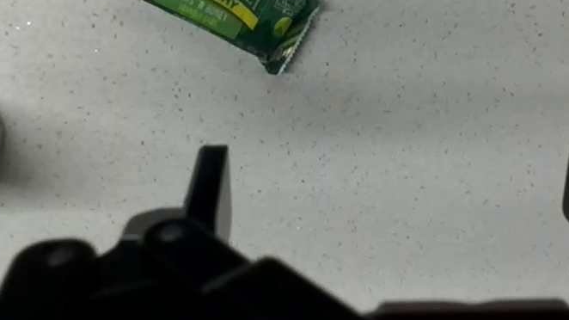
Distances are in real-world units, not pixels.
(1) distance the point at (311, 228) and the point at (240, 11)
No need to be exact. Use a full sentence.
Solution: The point at (311, 228) and the point at (240, 11) are 7 in apart.
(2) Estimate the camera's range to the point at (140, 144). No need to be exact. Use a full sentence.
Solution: Along the camera's viewing axis, the point at (140, 144) is 16 in out.
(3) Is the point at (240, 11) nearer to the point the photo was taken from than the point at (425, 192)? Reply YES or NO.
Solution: YES
